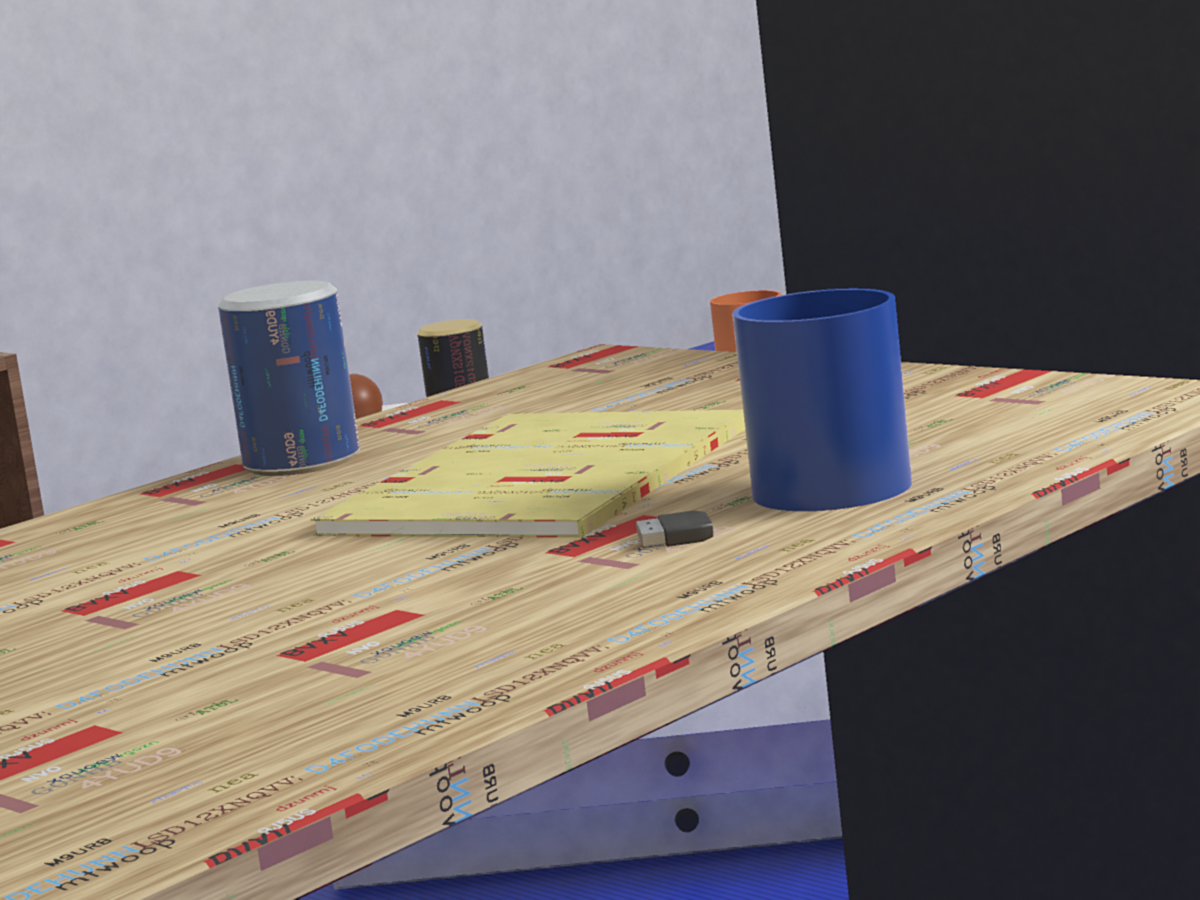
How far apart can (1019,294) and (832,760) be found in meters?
0.988

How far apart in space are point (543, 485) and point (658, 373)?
33.6cm

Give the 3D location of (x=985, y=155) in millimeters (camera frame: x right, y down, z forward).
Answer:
(285, -218, 1857)

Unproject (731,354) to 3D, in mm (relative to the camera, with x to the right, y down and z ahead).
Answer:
(92, -67, 1760)

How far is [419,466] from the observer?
1.489 metres

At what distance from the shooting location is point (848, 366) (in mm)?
1302

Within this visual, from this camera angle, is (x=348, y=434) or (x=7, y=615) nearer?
(x=7, y=615)

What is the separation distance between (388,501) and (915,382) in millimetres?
377

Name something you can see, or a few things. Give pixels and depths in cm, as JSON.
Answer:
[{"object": "mug", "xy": [823, 399], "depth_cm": 130.4}, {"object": "plug", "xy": [675, 529], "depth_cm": 128.2}]

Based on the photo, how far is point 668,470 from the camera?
4.672ft

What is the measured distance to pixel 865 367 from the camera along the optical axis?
4.284 feet

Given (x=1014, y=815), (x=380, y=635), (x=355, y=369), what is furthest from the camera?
(x=355, y=369)

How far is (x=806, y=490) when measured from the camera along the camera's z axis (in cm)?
131.8

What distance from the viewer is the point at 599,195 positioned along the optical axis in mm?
5627

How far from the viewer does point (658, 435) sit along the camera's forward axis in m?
1.494

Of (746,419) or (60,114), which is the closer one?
(746,419)

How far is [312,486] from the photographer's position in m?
1.515

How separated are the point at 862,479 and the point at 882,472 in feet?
0.041
